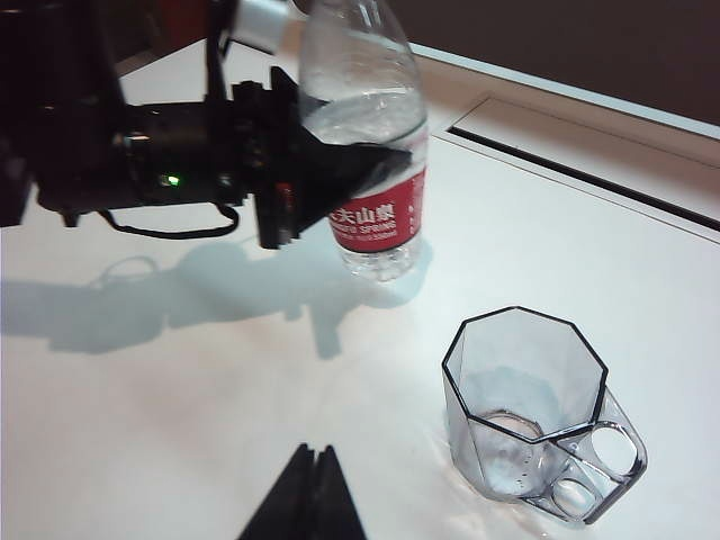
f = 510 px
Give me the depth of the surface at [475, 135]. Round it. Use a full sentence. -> The range from the camera to the surface at [475, 135] is 0.60 metres.
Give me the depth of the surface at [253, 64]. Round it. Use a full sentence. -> The range from the camera to the surface at [253, 64] is 0.79 metres.
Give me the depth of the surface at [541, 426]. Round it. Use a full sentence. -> The range from the camera to the surface at [541, 426] is 0.35 metres.
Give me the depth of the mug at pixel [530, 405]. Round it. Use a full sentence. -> The range from the camera to the mug at pixel [530, 405] is 0.35 metres.
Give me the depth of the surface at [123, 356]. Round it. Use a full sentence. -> The range from the camera to the surface at [123, 356] is 0.42 metres.
